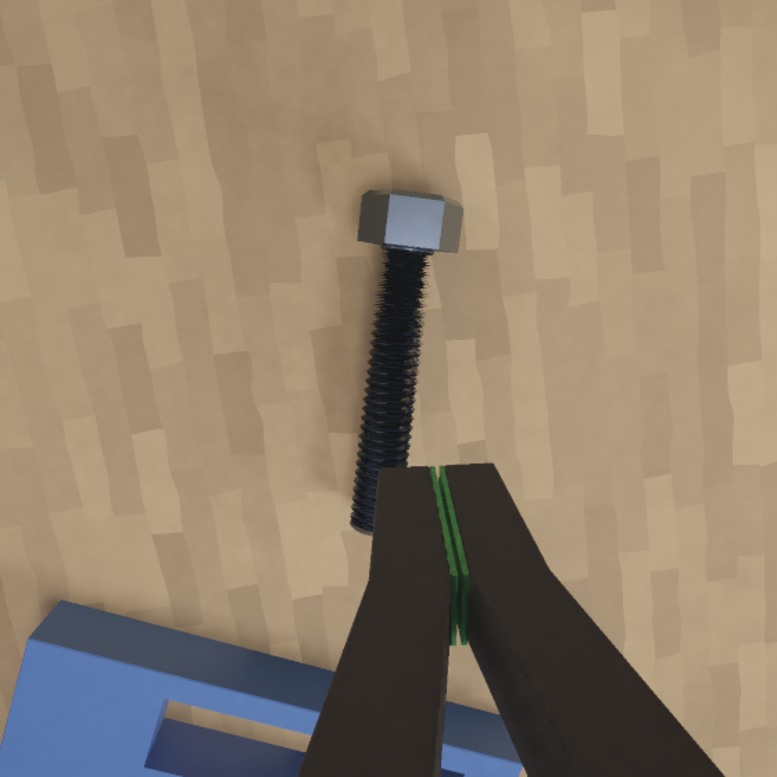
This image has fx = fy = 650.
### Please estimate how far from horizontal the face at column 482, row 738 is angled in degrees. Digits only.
90

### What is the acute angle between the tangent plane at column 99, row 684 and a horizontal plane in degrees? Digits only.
0

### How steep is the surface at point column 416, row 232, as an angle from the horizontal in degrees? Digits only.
0

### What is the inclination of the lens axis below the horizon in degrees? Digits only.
79

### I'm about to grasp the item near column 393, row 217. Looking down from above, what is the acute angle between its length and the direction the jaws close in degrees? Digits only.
81

